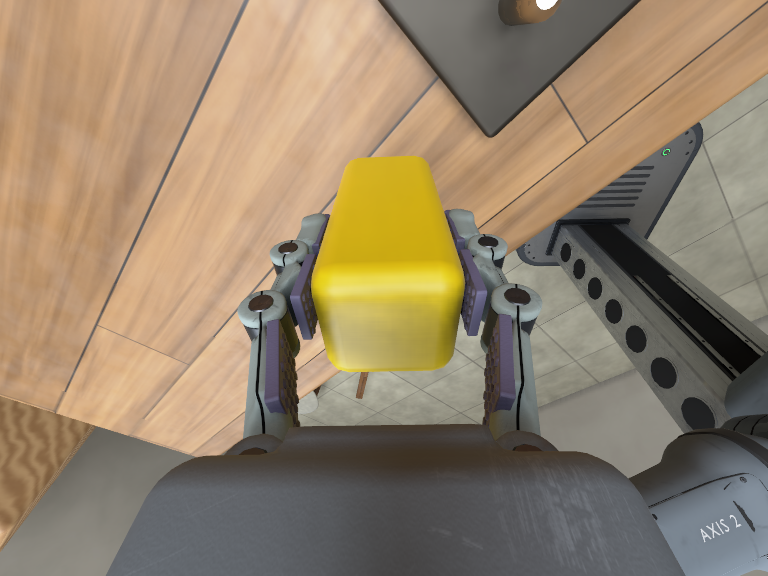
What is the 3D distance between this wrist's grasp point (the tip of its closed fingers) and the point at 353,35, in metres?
0.187

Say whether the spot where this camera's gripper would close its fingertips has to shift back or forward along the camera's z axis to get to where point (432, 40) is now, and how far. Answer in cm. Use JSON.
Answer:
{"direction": "forward", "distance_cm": 7.4}

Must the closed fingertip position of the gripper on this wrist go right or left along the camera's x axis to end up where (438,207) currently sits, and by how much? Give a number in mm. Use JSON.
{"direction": "right", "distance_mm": 22}

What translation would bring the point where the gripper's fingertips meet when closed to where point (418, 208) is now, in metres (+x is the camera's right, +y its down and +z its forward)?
(0.013, -0.017, -0.010)

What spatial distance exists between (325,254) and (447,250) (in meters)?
0.043

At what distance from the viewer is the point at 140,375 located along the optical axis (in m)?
0.500

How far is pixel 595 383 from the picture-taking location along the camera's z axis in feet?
6.294

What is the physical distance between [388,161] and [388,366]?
12.0 cm

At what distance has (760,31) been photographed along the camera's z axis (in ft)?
0.704

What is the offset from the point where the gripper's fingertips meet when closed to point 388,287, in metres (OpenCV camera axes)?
(0.000, 0.017, -0.042)

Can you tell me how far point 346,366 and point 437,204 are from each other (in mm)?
80

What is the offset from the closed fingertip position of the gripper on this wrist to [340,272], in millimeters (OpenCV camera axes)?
(-16, 12, -41)

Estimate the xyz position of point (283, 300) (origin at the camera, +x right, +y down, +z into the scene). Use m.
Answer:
(-0.032, 0.004, 0.098)

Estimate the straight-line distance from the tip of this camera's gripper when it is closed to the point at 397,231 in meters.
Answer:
0.025

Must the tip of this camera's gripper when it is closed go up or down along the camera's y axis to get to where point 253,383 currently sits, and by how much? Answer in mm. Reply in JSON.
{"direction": "down", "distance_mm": 43}

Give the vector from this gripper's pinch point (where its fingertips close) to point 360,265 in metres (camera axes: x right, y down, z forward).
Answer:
(-0.009, 0.010, -0.039)

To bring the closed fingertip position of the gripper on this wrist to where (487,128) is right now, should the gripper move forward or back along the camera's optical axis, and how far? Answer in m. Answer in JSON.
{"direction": "forward", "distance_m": 0.108}

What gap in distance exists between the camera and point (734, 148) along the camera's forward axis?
3.419 ft

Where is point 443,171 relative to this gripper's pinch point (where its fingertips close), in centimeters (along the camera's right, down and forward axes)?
(5.3, -9.0, 14.2)

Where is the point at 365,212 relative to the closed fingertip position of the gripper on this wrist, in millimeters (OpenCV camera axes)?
(-10, -15, -11)
